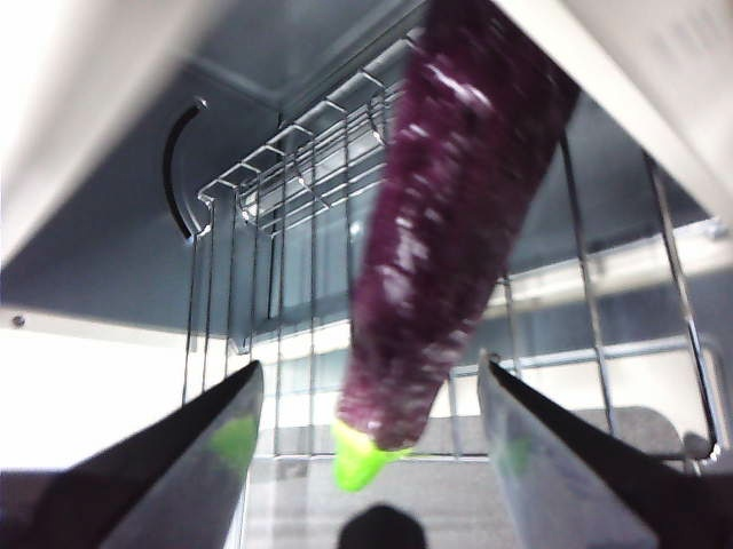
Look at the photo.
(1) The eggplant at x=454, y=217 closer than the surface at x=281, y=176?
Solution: yes
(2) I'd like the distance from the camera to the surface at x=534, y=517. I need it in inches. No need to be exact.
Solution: 3 inches
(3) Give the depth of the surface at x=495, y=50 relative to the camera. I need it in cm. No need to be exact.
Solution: 12 centimetres
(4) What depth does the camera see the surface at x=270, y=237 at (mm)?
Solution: 353 millimetres
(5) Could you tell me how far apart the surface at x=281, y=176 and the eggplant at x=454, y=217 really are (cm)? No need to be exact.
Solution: 23 centimetres
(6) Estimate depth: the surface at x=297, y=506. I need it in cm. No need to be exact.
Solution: 31 centimetres
